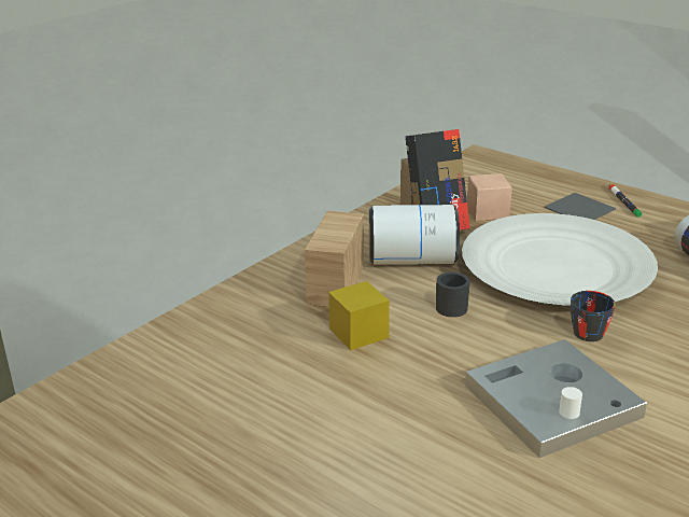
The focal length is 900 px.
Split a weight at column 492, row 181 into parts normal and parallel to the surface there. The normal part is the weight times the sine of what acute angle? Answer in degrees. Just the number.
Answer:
90
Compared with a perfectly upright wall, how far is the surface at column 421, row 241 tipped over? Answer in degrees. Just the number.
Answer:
14
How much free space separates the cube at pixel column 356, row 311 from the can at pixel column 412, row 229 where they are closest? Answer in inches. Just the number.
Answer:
3.8
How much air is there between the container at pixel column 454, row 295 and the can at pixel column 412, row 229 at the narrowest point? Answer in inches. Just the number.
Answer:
2.4
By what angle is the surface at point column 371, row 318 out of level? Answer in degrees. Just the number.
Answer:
90
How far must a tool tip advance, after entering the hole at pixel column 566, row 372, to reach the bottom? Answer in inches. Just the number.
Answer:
0.6
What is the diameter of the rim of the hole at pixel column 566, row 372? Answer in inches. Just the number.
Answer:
1.3
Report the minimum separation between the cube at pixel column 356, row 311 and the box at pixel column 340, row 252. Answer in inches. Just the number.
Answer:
1.1
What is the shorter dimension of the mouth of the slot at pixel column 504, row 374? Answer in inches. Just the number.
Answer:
0.6
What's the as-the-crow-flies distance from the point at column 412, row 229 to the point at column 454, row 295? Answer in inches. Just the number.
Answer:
4.6
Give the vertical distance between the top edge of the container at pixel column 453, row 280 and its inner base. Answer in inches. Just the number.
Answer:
1.3
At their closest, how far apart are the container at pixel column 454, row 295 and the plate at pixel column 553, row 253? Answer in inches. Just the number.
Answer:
1.2
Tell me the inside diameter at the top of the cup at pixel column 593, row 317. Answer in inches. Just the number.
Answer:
1.7
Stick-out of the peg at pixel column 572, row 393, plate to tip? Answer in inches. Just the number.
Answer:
0.9
